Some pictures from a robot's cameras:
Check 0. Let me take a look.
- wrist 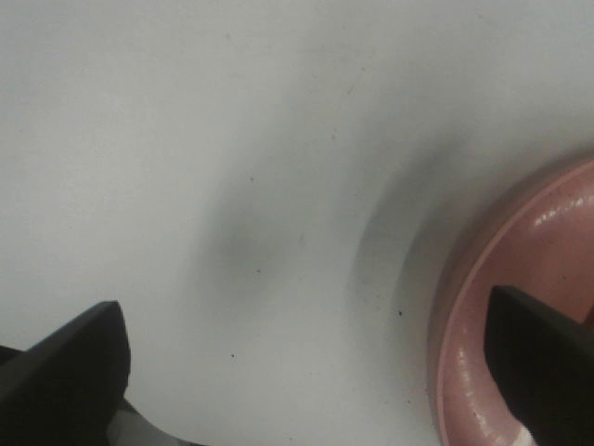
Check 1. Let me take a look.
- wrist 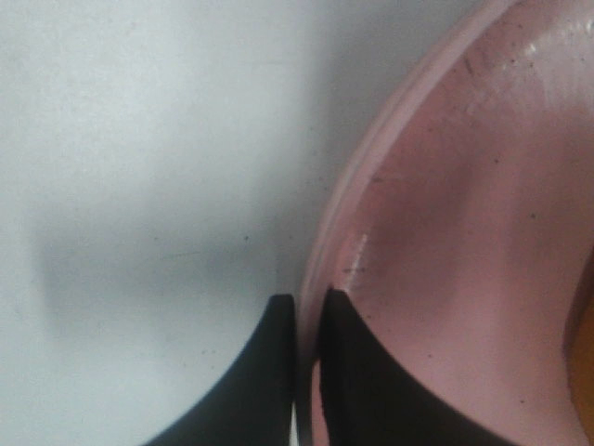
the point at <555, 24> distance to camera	11 cm.
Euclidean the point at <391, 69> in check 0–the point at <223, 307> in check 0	13 cm.
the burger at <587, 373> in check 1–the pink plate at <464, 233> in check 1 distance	6 cm.
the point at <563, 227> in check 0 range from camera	23 cm.
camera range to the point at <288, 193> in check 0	21 cm.
